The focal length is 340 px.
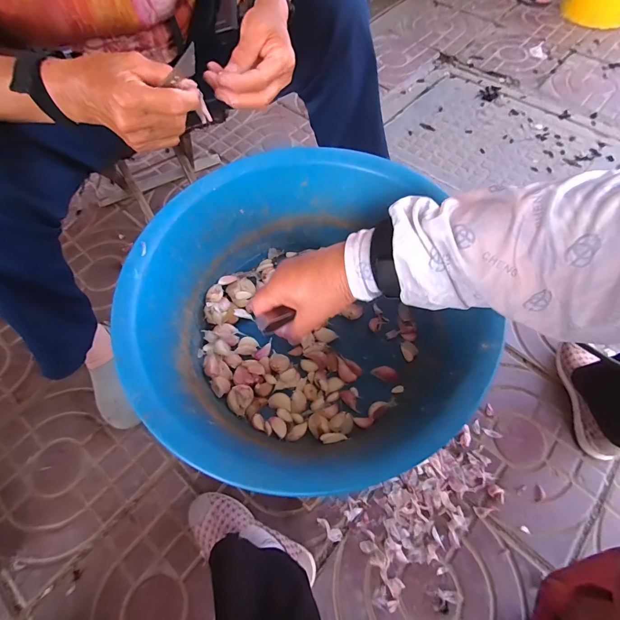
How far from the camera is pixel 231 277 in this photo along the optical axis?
0.451 metres

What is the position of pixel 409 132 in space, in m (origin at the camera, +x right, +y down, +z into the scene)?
(0.320, -0.568, 1.094)

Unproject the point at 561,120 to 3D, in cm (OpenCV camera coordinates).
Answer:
(81.0, -61.1, 110.2)

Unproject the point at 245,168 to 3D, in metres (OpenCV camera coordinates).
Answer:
(-0.072, -0.158, 0.383)

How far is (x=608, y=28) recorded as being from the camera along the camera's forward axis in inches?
52.25

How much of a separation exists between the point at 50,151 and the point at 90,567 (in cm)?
65.6

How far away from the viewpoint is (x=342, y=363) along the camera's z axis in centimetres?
40.6

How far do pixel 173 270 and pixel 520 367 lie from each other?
70.6 cm

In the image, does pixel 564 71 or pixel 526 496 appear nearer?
pixel 526 496

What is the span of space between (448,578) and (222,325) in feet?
1.800

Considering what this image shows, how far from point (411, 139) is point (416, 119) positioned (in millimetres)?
101

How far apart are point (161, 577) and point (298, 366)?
473 millimetres

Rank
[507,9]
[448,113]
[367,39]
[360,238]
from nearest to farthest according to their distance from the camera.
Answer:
1. [360,238]
2. [367,39]
3. [448,113]
4. [507,9]

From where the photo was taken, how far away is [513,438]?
65.2 cm

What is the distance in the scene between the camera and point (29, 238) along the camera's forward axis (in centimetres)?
41.8

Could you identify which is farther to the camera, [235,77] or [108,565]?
[108,565]

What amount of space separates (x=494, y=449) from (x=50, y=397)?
889mm

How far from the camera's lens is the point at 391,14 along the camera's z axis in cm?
138.5

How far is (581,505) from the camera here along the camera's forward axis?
1.971ft

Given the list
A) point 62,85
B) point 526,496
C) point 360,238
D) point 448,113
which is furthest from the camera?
point 448,113

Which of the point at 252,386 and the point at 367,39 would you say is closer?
the point at 252,386

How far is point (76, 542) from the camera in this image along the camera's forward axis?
588mm

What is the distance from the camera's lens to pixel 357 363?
0.421 meters
